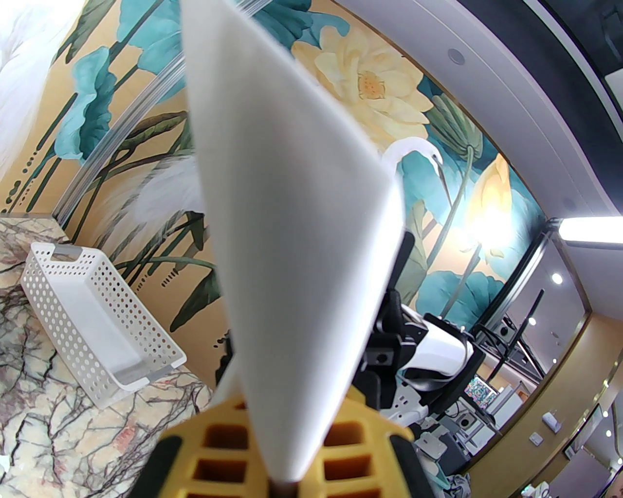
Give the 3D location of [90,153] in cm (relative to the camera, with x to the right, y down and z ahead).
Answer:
(-48.3, -21.4, 68.9)

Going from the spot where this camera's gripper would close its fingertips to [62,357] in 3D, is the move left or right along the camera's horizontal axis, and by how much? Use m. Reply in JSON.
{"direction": "left", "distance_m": 0.335}

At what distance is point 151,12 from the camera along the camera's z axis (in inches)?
19.14

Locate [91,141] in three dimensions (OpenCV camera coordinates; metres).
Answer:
(-0.465, -0.236, 0.658)

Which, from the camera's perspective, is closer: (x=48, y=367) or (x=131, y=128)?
(x=48, y=367)

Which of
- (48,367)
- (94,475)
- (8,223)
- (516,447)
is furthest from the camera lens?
(516,447)

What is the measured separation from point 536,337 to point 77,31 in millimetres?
5111

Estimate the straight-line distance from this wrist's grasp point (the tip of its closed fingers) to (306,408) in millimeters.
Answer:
46

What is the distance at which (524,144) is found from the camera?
1.79 meters

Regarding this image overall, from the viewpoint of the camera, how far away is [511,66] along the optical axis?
134.2 centimetres

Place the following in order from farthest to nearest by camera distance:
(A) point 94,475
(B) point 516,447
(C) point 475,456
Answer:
(C) point 475,456 → (B) point 516,447 → (A) point 94,475

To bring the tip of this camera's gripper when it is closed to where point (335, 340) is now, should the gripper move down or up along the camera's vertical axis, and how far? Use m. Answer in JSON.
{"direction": "up", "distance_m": 0.030}

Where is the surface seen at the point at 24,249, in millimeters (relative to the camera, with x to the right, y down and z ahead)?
(-516, 20, 485)

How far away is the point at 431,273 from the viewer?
72.2cm

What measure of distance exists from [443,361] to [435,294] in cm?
42.0

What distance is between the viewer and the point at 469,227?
0.72 metres

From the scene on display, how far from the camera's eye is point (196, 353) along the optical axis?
0.74 metres

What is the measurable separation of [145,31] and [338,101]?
474 mm

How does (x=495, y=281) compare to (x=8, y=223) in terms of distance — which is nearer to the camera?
(x=8, y=223)

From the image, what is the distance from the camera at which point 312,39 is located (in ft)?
2.33

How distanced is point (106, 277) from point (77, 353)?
0.24 m

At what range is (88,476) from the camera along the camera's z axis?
25.1cm

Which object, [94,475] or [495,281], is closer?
[94,475]

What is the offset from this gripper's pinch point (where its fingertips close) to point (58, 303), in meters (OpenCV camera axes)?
(-0.326, 0.050, 0.293)

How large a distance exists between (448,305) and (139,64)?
0.93 metres

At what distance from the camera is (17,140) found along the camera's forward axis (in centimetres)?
43.0

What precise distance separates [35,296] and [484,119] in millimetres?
2723
